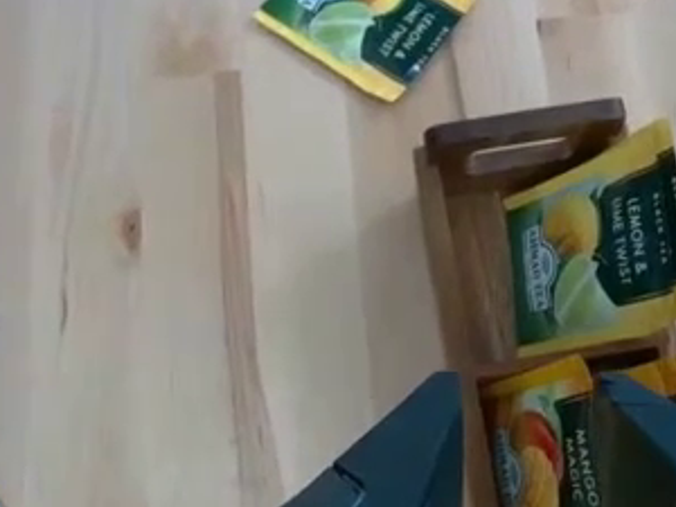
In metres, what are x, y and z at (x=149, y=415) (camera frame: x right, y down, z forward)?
(-0.071, 0.064, 0.300)

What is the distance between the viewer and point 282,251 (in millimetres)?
311

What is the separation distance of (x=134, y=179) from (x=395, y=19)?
13.1 centimetres

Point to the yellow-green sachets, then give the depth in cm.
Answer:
(600,248), 24.0 cm

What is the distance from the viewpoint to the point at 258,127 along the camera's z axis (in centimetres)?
32.7

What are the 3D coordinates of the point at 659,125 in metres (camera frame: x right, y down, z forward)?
(0.105, -0.043, 0.228)

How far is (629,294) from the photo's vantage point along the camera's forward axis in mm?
229

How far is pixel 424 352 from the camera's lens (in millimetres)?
291

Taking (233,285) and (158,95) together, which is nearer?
(233,285)

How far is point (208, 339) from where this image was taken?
0.305 metres

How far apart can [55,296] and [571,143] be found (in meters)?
0.213

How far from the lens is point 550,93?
313 mm

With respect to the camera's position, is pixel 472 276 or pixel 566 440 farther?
pixel 472 276

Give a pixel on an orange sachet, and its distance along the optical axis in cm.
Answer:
(546,492), 22.4 cm

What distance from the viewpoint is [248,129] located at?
0.327 metres

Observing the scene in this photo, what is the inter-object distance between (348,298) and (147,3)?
163 millimetres

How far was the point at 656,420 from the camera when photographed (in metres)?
0.081

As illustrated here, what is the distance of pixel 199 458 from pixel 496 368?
4.87 inches

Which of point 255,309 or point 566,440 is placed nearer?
point 566,440
